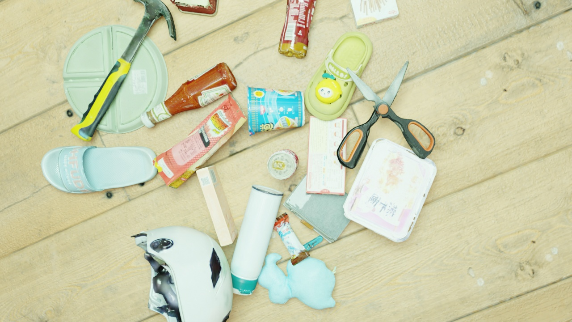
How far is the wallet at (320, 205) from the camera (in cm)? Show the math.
Edge pixels: (297, 185), (346, 226)
True size across the view ≈ 13.1 cm
Size in the image = √((346 − 297)² + (226 − 185)²) = 64 px
Focal length ≈ 410 px
Distance = focal length × true size / size in the image = 410 × 13.1 / 64 = 83.9 cm
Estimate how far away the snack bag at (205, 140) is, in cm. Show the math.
Edge pixels: (161, 177), (240, 108)
True size across the view ≈ 20.9 cm
Size in the image = √((240 − 161)² + (177 − 108)²) = 105 px
Distance = focal length × true size / size in the image = 410 × 20.9 / 105 = 81.6 cm
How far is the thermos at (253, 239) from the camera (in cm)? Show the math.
Edge pixels: (268, 187), (237, 294)
True size across the view ≈ 22.8 cm
Size in the image = √((268 − 237)² + (294 − 187)²) = 111 px
Distance = focal length × true size / size in the image = 410 × 22.8 / 111 = 84.2 cm
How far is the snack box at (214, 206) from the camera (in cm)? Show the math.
Edge pixels: (205, 167), (230, 244)
True size across the view ≈ 16.4 cm
Size in the image = √((230 − 205)² + (244 − 167)²) = 81 px
Distance = focal length × true size / size in the image = 410 × 16.4 / 81 = 83.0 cm
